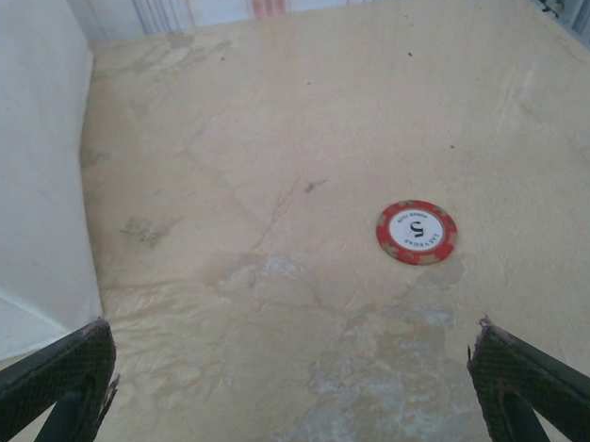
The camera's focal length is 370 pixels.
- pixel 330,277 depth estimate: 0.18m
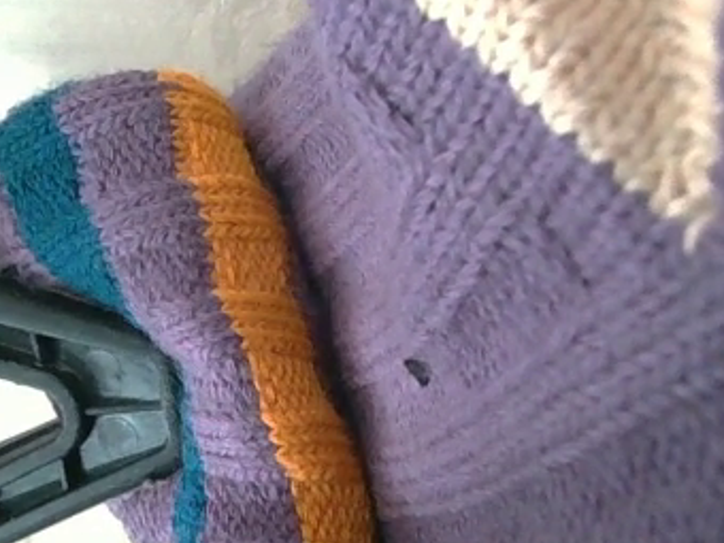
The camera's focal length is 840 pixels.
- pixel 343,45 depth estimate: 0.08m
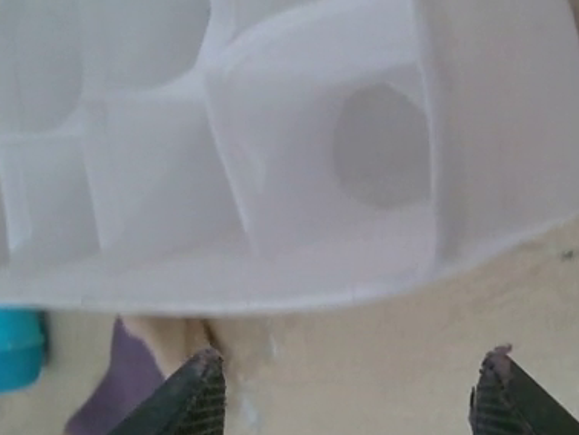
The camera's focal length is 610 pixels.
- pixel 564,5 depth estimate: 0.18m
